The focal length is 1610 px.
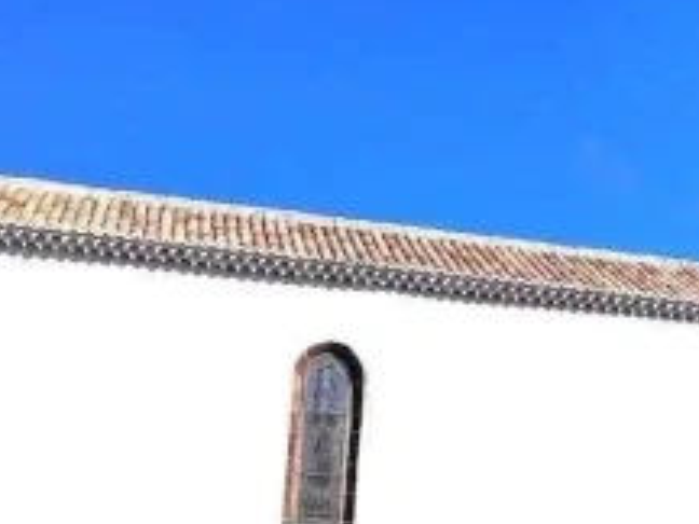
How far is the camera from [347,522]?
13.4m

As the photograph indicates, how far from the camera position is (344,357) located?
45.6ft

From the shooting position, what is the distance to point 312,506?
13475mm

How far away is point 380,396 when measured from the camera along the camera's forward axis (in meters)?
13.7

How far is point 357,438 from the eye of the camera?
13653 mm

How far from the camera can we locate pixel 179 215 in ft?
51.0

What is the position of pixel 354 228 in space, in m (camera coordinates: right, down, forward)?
(0.07, -0.33, 16.14)

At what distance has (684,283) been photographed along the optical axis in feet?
51.2

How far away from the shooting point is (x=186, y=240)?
13743mm

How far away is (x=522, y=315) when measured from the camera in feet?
46.7
